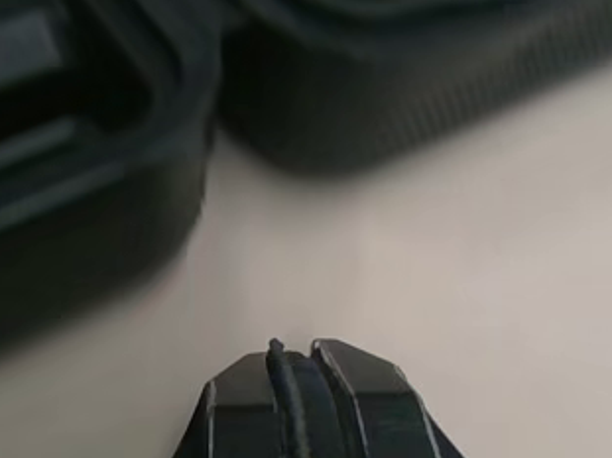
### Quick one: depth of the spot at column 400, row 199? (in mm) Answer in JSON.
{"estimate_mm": 122}

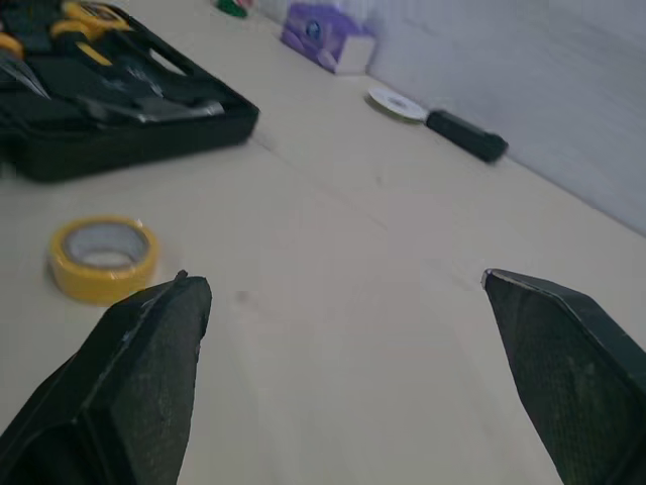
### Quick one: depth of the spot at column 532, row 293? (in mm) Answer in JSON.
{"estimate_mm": 81}

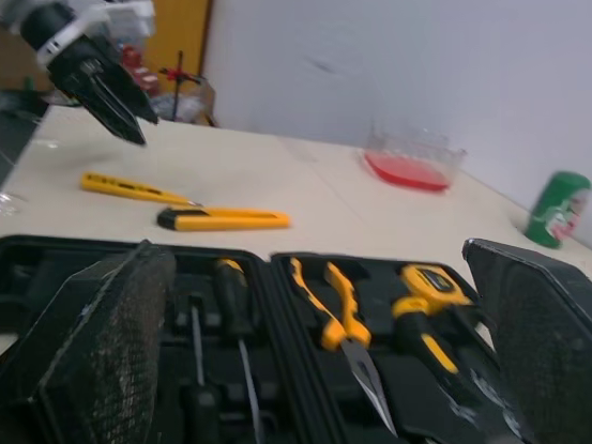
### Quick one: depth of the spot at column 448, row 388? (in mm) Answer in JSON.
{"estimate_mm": 271}

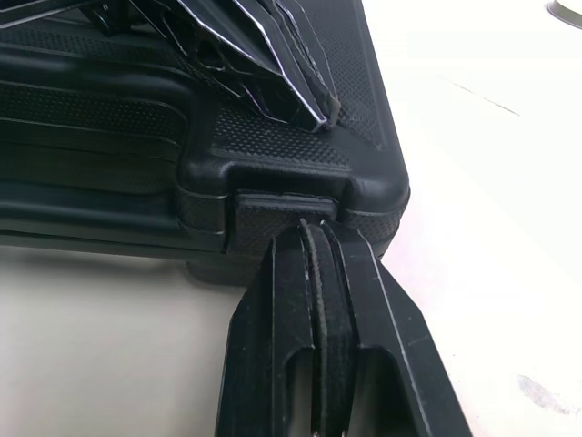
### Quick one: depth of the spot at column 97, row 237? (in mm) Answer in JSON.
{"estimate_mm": 105}

